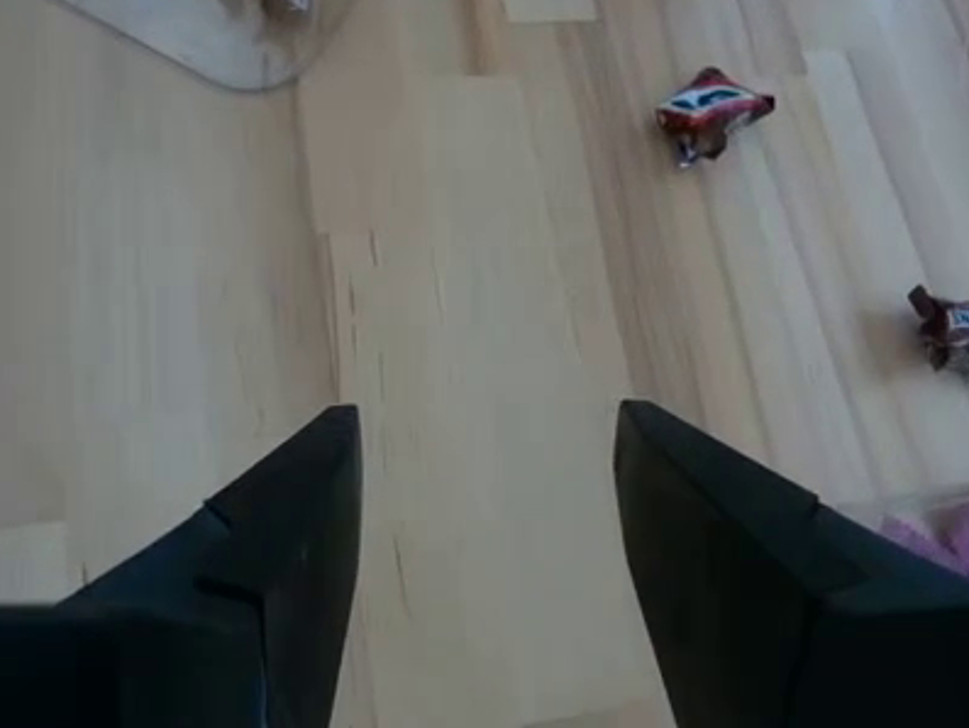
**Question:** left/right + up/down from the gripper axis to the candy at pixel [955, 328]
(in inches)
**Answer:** right: 8.0, down: 2.3

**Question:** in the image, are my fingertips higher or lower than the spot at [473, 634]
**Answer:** higher

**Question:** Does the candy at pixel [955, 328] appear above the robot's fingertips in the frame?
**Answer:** yes

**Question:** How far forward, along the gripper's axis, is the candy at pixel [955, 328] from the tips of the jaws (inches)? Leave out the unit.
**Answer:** 7.2

